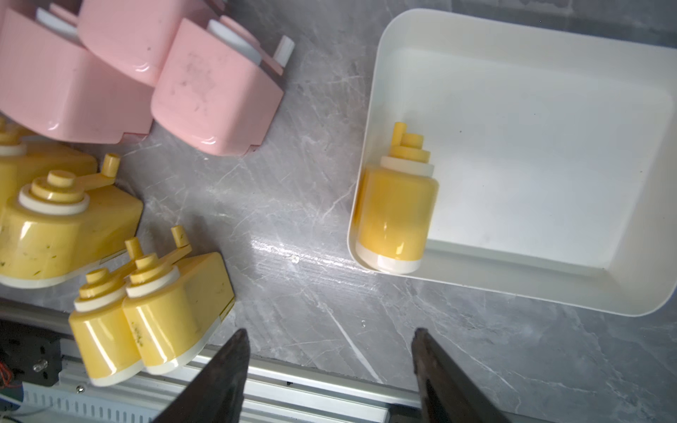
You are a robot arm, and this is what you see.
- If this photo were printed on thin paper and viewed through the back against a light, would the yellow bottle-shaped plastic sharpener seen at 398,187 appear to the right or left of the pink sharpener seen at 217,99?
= left
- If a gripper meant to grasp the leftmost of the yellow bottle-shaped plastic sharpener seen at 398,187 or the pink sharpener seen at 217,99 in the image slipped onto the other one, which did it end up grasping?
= the yellow bottle-shaped plastic sharpener
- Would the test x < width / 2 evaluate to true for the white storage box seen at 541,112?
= no
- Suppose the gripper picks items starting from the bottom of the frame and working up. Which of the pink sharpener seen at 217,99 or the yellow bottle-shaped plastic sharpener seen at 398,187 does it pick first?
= the yellow bottle-shaped plastic sharpener
